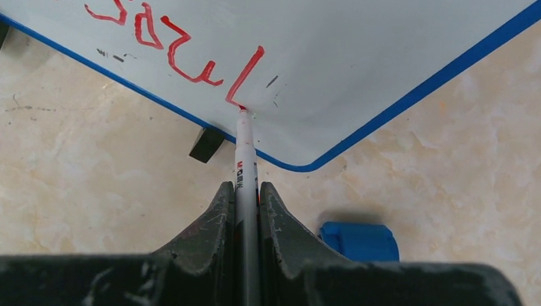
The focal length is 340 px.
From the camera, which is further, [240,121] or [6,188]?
[6,188]

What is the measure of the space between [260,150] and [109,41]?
0.10 metres

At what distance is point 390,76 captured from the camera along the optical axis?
13.7 cm

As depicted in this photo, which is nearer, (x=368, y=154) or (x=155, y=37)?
(x=155, y=37)

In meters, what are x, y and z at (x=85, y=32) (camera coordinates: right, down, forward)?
(-0.097, -0.063, 0.172)

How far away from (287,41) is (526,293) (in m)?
0.32

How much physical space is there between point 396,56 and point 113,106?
0.602 feet

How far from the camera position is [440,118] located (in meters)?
0.26

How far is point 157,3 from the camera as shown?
142mm

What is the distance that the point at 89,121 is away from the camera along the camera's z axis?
227 millimetres

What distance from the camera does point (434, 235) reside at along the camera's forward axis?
0.917 feet

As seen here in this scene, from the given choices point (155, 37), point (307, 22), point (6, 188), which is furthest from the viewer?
point (6, 188)

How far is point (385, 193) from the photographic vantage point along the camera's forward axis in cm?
26.5

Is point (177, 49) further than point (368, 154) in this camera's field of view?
No

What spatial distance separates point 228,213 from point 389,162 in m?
0.19

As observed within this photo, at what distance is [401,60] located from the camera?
129 mm

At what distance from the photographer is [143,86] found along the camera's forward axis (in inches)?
7.78

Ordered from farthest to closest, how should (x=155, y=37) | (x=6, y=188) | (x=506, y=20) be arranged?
(x=6, y=188)
(x=155, y=37)
(x=506, y=20)

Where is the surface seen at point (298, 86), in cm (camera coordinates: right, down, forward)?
(1.3, -3.1, 15.7)

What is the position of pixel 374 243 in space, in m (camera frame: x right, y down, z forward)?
(0.073, 0.064, 0.244)

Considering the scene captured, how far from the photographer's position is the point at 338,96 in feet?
0.51

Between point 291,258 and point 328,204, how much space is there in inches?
7.68

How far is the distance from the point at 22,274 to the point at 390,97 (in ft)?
0.46
